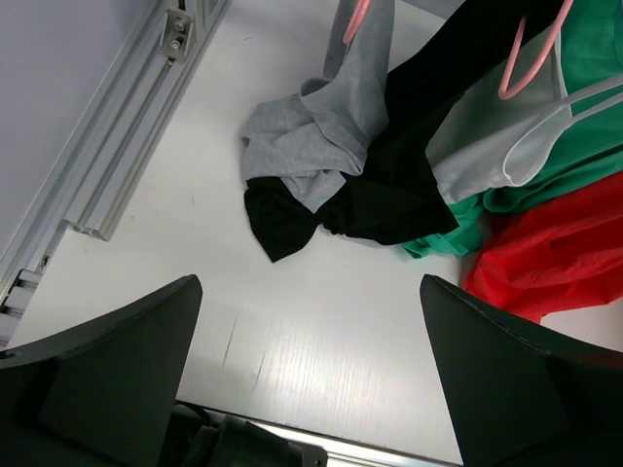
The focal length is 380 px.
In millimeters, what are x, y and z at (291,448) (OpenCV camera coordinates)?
(-17, 157, 286)

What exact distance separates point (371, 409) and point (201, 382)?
0.196 meters

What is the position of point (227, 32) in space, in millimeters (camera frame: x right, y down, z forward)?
(-127, -303, 555)

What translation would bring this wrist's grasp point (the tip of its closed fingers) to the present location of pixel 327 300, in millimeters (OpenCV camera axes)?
(19, 57, 319)

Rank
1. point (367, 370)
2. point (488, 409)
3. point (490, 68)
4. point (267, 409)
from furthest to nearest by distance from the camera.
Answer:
point (367, 370) → point (267, 409) → point (490, 68) → point (488, 409)

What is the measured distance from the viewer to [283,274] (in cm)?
46.5

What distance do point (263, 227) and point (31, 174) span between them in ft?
0.842

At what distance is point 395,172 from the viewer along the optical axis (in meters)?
0.458

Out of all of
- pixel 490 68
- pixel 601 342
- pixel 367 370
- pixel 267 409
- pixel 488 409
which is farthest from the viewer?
pixel 601 342

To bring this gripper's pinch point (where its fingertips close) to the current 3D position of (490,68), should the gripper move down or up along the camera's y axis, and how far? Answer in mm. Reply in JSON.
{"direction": "up", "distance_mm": 158}

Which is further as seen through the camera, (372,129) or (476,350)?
(372,129)

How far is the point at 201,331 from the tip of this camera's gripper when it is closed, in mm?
314

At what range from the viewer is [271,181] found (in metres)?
0.466

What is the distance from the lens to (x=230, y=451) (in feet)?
0.878

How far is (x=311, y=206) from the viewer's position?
1.485 ft

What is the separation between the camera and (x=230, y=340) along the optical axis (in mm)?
429

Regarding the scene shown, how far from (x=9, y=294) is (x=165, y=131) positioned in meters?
0.252

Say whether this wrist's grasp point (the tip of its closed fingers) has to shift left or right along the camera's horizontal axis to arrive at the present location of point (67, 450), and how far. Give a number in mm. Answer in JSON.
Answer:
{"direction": "left", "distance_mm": 46}

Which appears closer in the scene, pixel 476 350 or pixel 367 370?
pixel 476 350

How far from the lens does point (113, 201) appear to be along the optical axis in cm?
42.0

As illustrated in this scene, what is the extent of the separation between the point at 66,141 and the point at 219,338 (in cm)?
29.4

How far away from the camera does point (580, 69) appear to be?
38.8 centimetres

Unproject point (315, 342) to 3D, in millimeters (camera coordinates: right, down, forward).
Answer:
(3, 122, 449)

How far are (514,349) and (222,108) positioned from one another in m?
0.506

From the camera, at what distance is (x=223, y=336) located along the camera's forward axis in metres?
0.429

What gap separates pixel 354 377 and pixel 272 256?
174mm

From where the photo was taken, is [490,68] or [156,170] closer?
[490,68]
